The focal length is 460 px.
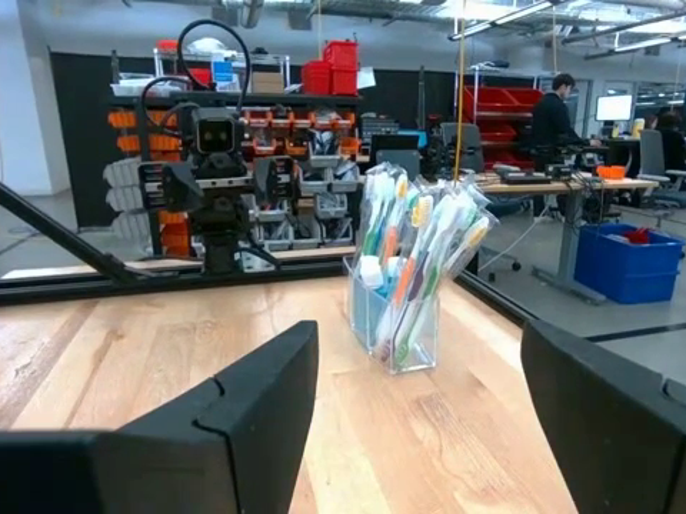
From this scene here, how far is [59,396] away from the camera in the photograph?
1.489 ft

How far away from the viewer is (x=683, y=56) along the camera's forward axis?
5.112 meters

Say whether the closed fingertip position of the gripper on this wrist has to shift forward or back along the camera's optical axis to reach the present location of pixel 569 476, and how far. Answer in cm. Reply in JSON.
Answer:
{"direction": "back", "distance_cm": 2.5}

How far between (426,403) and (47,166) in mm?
5509

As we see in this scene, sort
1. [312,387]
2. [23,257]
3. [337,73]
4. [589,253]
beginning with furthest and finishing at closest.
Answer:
[23,257], [589,253], [337,73], [312,387]

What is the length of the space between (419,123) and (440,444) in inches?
192.30

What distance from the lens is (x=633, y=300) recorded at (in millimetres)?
2772

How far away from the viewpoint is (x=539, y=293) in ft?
9.839

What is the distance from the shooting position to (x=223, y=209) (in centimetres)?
70.3

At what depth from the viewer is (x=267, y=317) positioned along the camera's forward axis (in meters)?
0.624

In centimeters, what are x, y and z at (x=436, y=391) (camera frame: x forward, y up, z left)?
(44.3, -13.2, -9.2)

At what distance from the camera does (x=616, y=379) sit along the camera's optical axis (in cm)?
7.1

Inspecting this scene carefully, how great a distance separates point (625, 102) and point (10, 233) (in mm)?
6016

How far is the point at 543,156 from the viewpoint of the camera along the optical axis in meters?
3.290

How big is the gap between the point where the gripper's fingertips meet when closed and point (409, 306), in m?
0.359

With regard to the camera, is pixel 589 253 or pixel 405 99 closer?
pixel 589 253

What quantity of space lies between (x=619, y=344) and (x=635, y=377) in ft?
8.678

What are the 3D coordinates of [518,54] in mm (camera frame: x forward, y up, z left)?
(5206, 2346, -2033)

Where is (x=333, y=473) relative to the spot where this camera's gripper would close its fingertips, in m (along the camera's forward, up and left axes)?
(0.234, -0.142, 0.025)

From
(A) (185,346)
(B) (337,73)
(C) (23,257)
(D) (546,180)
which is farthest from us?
(C) (23,257)

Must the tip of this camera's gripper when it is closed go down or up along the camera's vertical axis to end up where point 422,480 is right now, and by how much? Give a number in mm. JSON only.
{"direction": "down", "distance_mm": 144}

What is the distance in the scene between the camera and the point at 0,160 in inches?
188.87

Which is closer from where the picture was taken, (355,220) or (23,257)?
(355,220)

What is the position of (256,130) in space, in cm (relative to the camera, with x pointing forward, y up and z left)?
(227.9, 61.5, 41.6)

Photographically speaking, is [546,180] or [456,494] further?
[546,180]

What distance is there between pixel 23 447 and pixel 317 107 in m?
2.387

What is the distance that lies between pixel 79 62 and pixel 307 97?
2.712m
